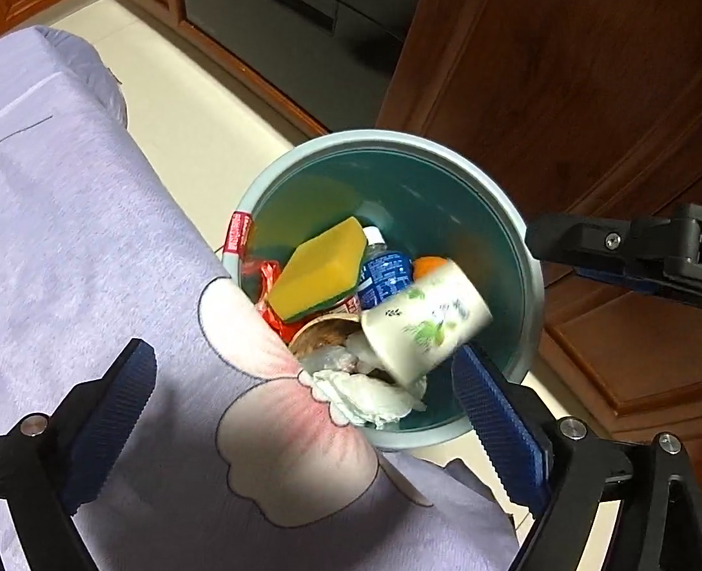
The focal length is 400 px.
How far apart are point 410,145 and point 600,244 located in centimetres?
21.1

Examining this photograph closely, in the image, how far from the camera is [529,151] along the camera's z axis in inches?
16.78

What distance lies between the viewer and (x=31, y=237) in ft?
0.522

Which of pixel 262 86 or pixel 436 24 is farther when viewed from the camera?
pixel 262 86

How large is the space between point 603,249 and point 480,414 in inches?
2.79

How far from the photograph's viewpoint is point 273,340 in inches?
6.98

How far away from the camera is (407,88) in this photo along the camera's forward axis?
0.486 m

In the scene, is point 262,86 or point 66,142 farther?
point 262,86

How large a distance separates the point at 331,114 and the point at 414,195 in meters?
0.383

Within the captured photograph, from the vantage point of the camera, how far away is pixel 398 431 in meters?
0.227

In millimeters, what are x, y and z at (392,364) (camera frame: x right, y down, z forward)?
(31, 57, 284)

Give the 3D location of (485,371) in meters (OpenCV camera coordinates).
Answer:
(0.037, 0.024, 0.102)

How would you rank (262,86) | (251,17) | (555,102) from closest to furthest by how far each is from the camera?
(555,102) → (251,17) → (262,86)

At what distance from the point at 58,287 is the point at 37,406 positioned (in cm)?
6.1

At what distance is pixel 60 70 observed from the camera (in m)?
0.202

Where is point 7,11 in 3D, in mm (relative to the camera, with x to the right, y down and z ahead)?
(-1000, -789, 610)

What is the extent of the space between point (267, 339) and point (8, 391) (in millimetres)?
135

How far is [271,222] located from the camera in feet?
1.002

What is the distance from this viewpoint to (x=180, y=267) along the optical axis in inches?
6.83

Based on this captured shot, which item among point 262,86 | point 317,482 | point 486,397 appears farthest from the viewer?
point 262,86

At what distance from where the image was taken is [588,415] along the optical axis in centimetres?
71.8

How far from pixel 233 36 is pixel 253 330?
75.6 centimetres

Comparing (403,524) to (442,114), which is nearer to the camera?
(403,524)
